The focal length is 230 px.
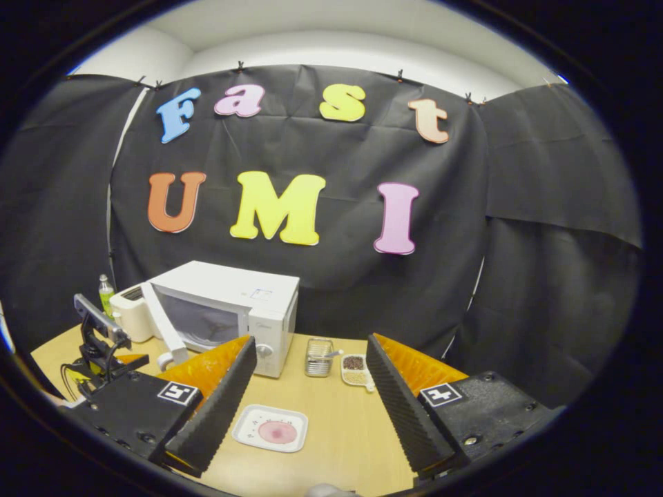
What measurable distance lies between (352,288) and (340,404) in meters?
0.525

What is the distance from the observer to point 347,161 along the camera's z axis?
839 millimetres

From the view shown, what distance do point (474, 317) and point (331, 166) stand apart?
983 mm

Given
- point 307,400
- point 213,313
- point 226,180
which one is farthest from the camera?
point 226,180

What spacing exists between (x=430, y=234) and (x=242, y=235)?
77.8 centimetres

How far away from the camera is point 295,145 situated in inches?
32.31

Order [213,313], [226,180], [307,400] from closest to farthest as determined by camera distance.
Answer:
[307,400] → [213,313] → [226,180]

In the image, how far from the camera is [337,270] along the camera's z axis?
874 mm

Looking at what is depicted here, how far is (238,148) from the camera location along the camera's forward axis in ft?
2.609

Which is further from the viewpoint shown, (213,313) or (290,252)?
(290,252)

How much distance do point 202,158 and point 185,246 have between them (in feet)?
1.431

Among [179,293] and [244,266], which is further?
[244,266]

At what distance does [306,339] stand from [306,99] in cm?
115.2

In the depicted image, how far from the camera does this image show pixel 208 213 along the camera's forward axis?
0.793 meters

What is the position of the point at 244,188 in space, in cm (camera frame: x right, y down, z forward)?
(-35.0, -28.6, 82.9)

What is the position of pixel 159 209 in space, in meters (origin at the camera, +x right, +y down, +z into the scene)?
(-0.732, -0.201, 0.729)

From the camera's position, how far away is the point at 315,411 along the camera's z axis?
0.402m

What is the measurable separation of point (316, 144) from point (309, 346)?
86.5 centimetres

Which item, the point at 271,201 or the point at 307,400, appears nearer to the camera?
the point at 307,400

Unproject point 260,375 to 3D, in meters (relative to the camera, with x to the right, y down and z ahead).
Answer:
(-0.193, 0.413, 0.508)

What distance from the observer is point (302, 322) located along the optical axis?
89.3 cm

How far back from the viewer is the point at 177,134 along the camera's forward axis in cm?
67.1

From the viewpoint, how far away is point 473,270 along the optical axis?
871 mm
